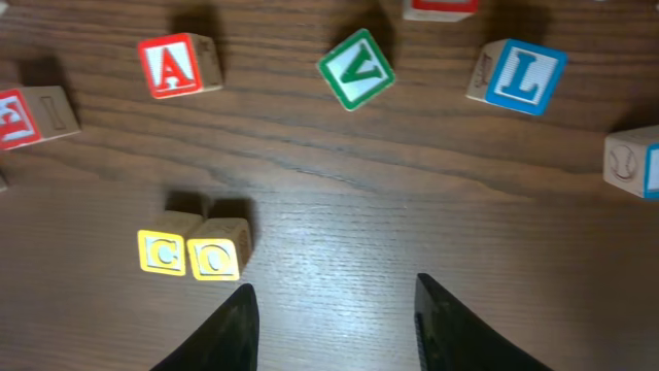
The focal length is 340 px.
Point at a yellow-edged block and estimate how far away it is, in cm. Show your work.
Position in the image: (220, 241)
Endpoints: (219, 218), (219, 279)
Size in pixels = 279 − 218 = 61 px
Real size ≈ 3.9 cm
Depth = focal length × real size / size in pixels = 340 × 3.9 / 61 = 21.7 cm
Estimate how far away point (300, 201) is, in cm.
22.2
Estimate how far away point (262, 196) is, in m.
0.223
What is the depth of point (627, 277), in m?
0.219
